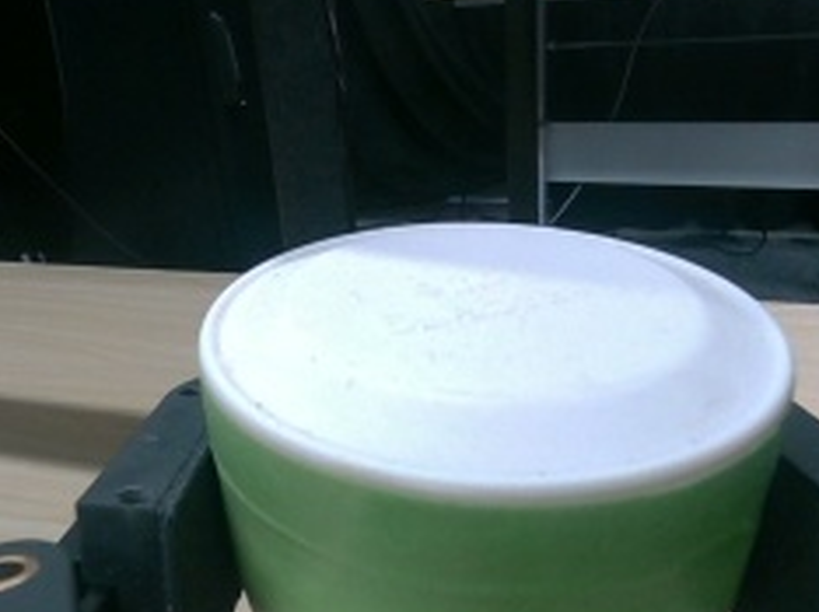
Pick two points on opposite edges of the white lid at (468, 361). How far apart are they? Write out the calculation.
Real size: about 5.6 cm
Opposite edges: (201, 361), (789, 361)
Size in the image = 789 - 201 = 588 px
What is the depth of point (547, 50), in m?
1.953
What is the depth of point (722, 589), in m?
0.073
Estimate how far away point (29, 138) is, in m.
1.695
